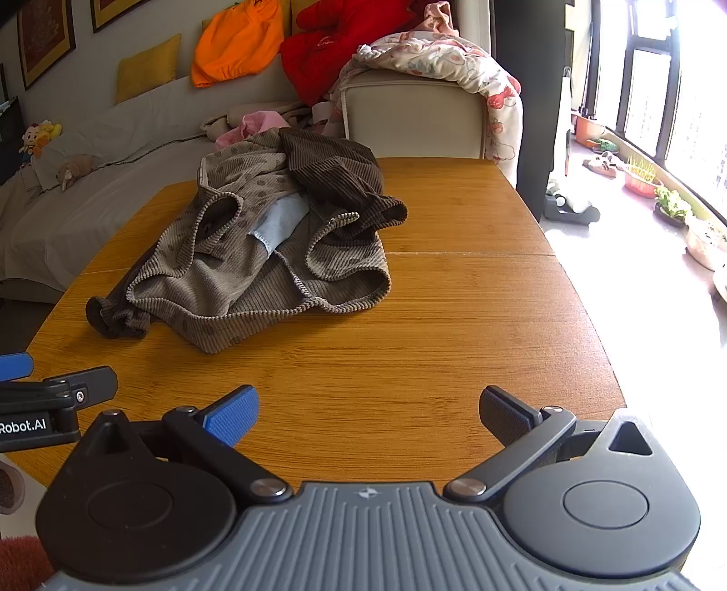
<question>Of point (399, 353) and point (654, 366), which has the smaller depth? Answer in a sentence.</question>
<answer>When point (399, 353) and point (654, 366) are compared by distance to the camera, the closer is point (399, 353).</answer>
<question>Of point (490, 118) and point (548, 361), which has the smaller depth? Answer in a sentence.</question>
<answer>When point (490, 118) and point (548, 361) are compared by distance to the camera, the closer is point (548, 361).</answer>
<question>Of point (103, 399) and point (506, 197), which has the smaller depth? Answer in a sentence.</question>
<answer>When point (103, 399) and point (506, 197) are compared by distance to the camera, the closer is point (103, 399).</answer>
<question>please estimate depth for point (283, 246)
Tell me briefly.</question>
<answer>The range from the camera to point (283, 246) is 12.4 inches.</answer>
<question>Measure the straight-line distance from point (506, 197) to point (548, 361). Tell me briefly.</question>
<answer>Going straight from point (506, 197) to point (548, 361) covers 10.2 inches.</answer>
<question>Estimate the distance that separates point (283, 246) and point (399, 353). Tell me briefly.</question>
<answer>Straight-line distance, point (283, 246) to point (399, 353): 6.4 inches.</answer>
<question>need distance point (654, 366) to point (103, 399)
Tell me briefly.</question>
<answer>The Euclidean distance from point (654, 366) to point (103, 399) measures 48.8 inches.</answer>
